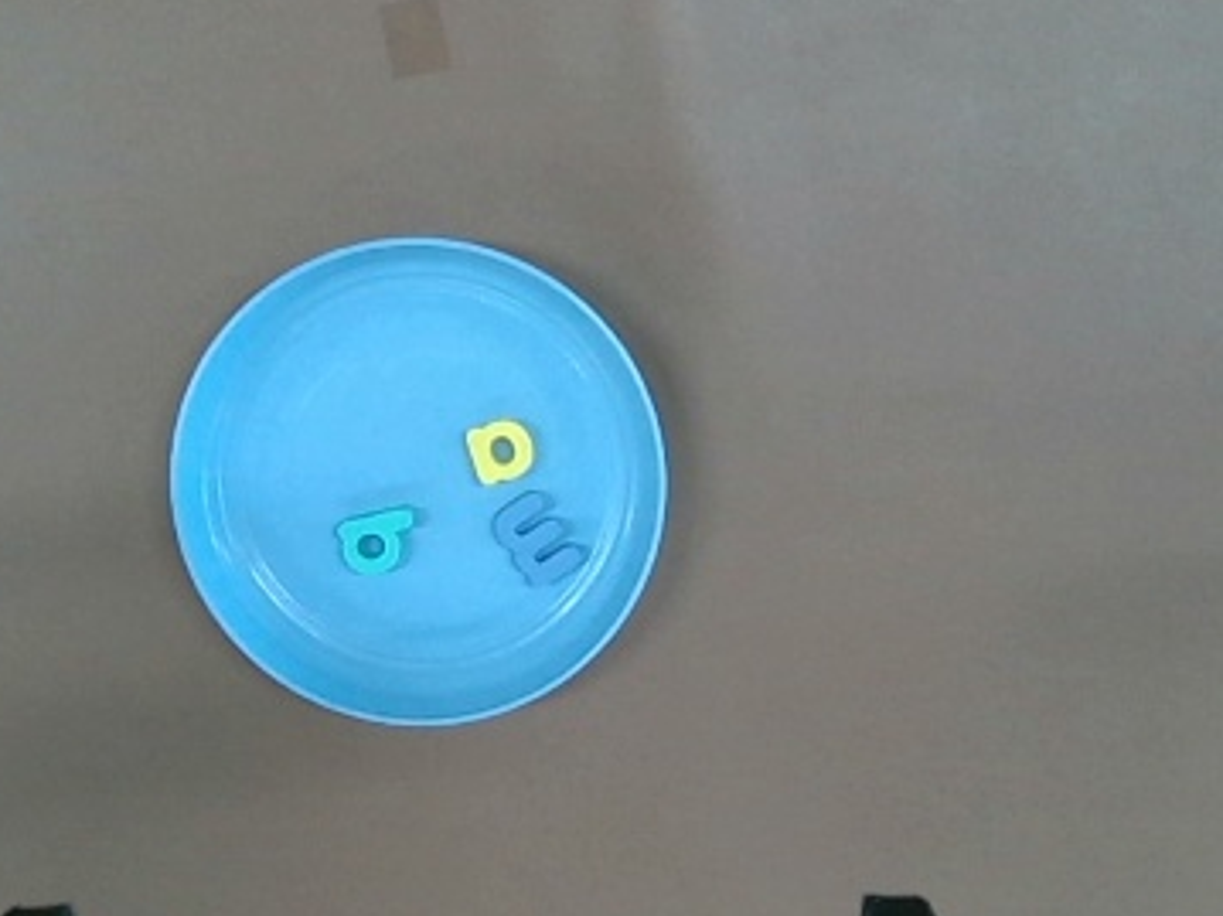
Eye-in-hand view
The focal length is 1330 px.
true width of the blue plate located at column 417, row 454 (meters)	0.198
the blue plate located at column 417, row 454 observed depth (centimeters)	54.5
